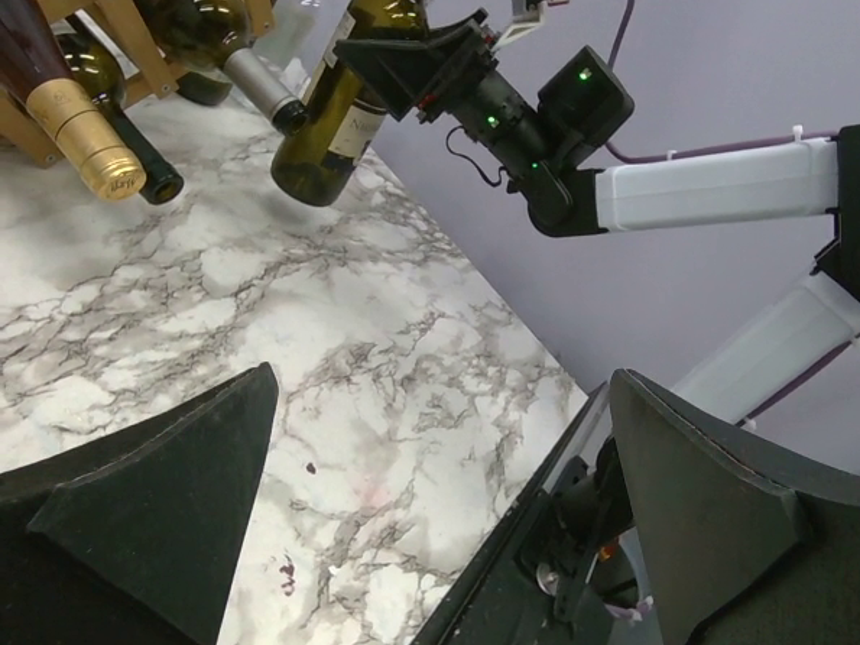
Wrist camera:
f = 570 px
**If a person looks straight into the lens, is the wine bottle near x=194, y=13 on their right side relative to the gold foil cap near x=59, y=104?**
no

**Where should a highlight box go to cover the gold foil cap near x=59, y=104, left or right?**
left

